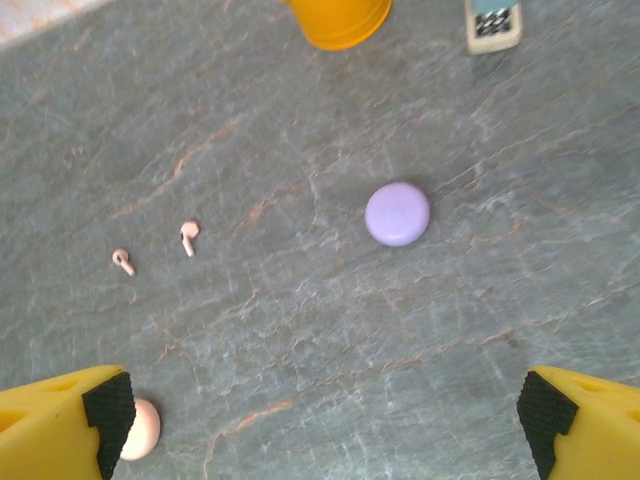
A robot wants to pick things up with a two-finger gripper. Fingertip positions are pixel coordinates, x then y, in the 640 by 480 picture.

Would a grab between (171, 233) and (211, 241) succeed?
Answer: Yes

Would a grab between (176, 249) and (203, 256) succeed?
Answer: No

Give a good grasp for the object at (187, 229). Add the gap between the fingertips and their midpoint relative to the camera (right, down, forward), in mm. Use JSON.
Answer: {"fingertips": [[177, 235], [204, 241]], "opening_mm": 35, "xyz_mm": [-131, 2, 382]}

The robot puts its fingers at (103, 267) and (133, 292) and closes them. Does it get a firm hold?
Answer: No

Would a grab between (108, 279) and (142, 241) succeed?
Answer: Yes

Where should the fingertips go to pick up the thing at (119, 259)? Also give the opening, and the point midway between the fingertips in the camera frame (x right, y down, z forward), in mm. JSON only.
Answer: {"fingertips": [[118, 274], [136, 248]], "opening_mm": 33, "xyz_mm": [-205, 26, 406]}

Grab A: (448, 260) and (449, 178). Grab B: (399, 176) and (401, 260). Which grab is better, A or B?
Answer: B

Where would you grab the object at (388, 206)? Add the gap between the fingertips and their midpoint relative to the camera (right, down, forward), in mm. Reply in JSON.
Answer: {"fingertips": [[362, 242], [437, 190]], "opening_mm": 71, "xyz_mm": [59, -15, 309]}

